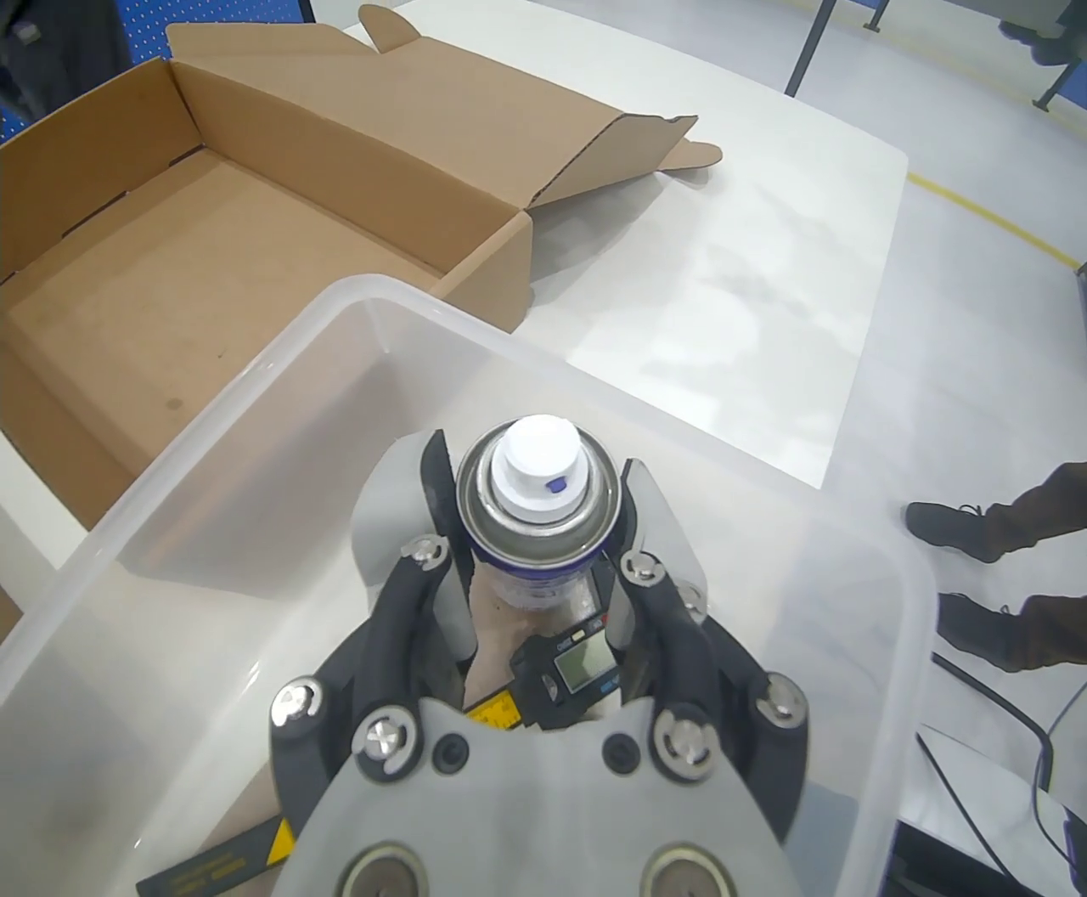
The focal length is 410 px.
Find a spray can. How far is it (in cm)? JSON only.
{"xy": [537, 487], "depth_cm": 9.3}
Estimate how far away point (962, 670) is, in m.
0.839
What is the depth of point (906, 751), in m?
0.089
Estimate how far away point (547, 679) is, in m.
0.158
